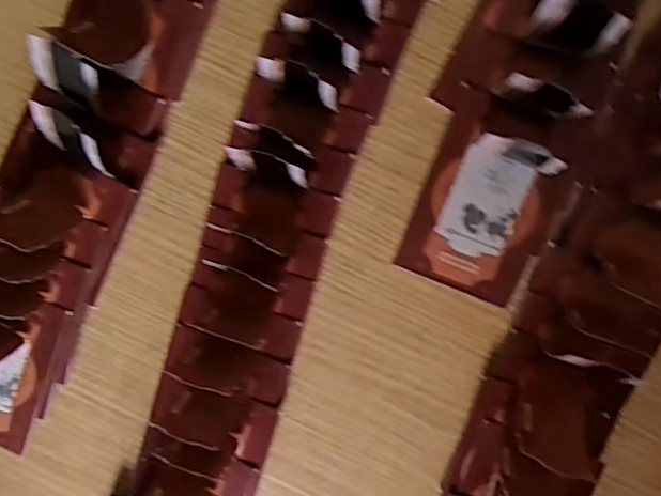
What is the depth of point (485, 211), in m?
0.255
